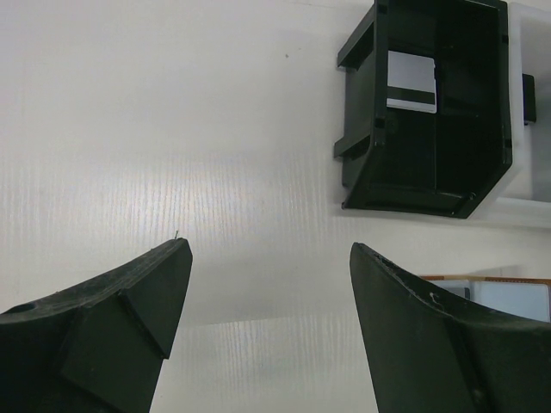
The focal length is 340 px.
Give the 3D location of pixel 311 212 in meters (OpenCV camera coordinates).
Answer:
(0.029, 0.003, 0.303)

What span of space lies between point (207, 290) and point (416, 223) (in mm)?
205

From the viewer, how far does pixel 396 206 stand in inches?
11.21

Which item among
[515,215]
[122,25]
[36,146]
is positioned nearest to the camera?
[36,146]

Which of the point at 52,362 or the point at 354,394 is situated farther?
the point at 354,394

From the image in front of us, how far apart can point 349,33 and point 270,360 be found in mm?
315

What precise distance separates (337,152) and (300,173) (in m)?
0.038

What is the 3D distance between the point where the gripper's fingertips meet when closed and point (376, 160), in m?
0.133

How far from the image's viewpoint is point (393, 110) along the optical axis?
326mm

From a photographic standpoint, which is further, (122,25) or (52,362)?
(122,25)

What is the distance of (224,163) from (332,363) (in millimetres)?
198

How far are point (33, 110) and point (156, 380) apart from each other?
10.01 inches

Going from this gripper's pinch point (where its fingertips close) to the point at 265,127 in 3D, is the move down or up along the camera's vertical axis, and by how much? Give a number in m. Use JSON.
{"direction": "up", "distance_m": 0.090}

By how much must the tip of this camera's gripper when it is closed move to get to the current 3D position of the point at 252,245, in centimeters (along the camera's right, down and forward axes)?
(-1.8, 1.4, 13.9)

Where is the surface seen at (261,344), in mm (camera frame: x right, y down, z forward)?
(-15, 113, 282)

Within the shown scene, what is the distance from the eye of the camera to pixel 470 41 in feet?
0.985

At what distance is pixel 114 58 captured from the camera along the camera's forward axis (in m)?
0.281

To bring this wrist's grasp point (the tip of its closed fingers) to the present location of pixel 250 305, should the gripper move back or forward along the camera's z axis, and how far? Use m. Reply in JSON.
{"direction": "forward", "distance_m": 0.134}

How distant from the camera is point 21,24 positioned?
0.880 ft

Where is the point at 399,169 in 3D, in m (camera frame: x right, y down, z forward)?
(0.116, -0.038, 0.322)

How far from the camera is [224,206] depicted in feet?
0.942

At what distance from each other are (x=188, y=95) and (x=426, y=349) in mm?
278

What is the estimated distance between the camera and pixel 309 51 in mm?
320

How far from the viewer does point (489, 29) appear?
282 millimetres

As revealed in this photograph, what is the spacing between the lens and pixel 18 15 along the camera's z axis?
0.880ft

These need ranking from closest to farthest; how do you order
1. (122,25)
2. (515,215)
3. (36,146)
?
1. (36,146)
2. (122,25)
3. (515,215)

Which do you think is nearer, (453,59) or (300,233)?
(300,233)
